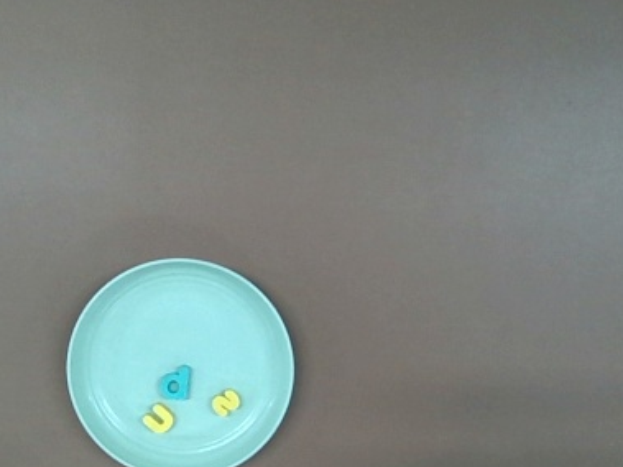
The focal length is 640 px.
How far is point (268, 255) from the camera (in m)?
0.57
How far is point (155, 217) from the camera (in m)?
0.56
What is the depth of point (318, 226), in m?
0.56
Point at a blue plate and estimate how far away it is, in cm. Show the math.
Pixel: (179, 334)
Edges: (68, 369), (293, 369)
Size in the image = 293 - 68 = 225 px
Physical size ≈ 19.8 cm
Distance = focal length * physical size / size in the image = 640 * 19.8 / 225 = 56.3 cm
